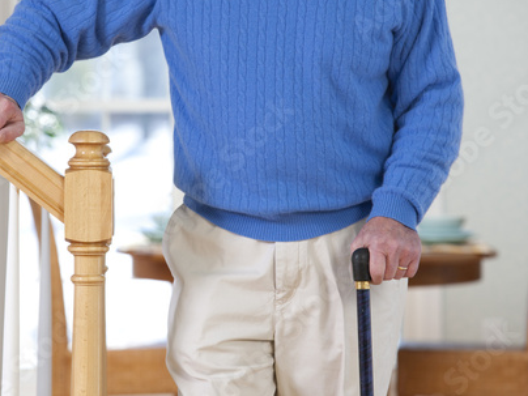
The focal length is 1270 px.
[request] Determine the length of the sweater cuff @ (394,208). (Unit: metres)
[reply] 0.09 metres
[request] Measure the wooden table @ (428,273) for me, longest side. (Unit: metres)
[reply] 1.20 metres
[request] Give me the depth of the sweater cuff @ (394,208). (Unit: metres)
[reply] 2.37 metres
